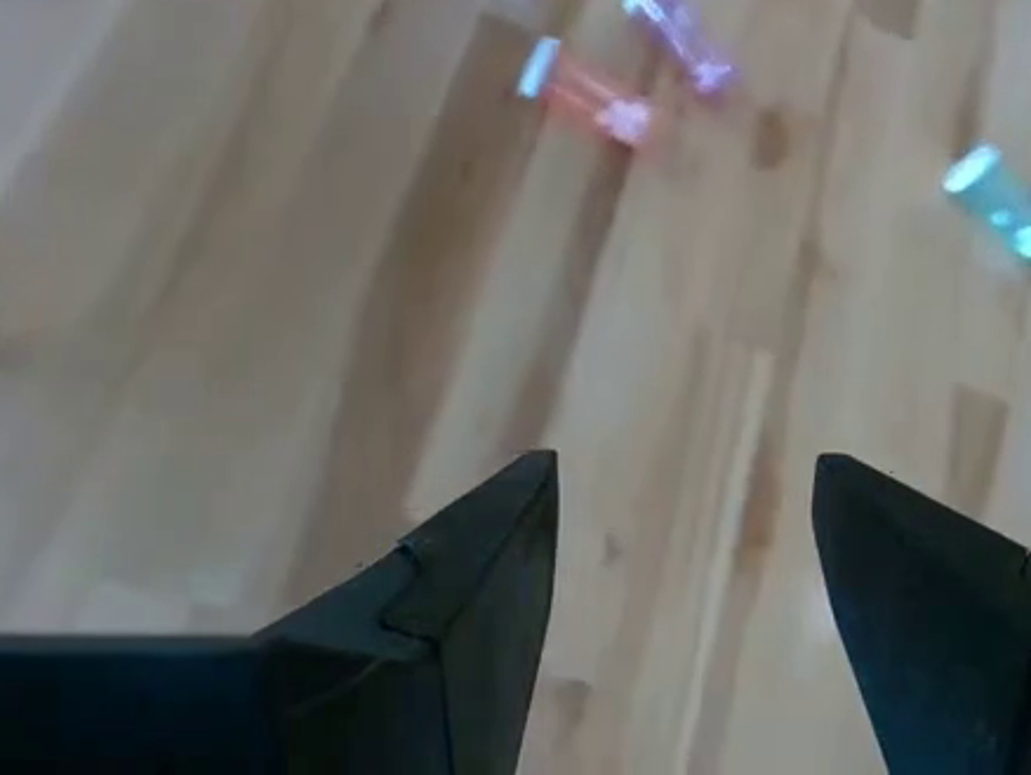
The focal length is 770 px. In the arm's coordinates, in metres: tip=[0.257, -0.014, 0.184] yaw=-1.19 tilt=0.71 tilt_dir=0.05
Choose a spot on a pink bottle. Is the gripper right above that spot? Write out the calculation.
Pink bottle: at (655, 5)
Going straight down, the gripper lands at: (521, 565)
Error right in the image: about 0.051 m
Error up in the image: about 0.260 m
Image right, in the arm's axes = (cos(yaw), sin(yaw)) = (cos(-1.19), sin(-1.19)) = (0.372, -0.928)
Image up, in the arm's axes = (-sin(yaw), cos(yaw)) = (0.928, 0.372)
Move = error right * image right + error up * image up = 0.051 * (0.372, -0.928) + 0.260 * (0.928, 0.372) = (0.260, 0.049) m
Target = tip + move = (0.257, -0.014) + (0.260, 0.049) = (0.517, 0.035) m
Distance to move = sqrt(0.260^2 + 0.049^2) = 0.265 m
Lined up (within 0.02 m)? 0.265 >= 0.02, so no
